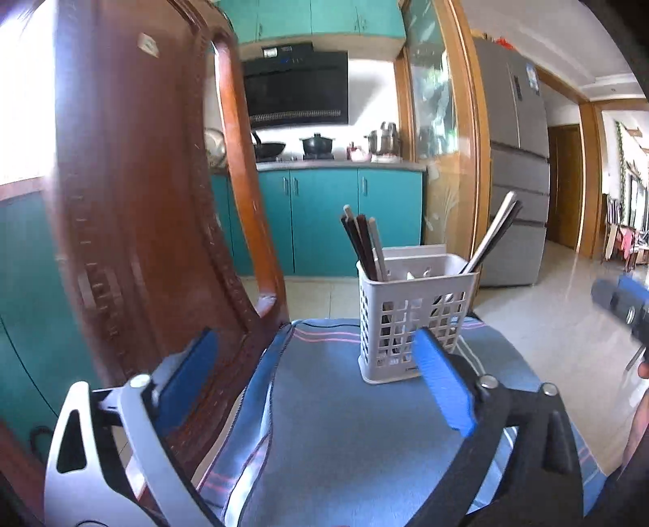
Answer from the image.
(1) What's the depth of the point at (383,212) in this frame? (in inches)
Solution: 59.0 inches.
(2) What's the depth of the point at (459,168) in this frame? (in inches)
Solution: 38.1 inches.
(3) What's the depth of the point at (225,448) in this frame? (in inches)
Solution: 7.9 inches.
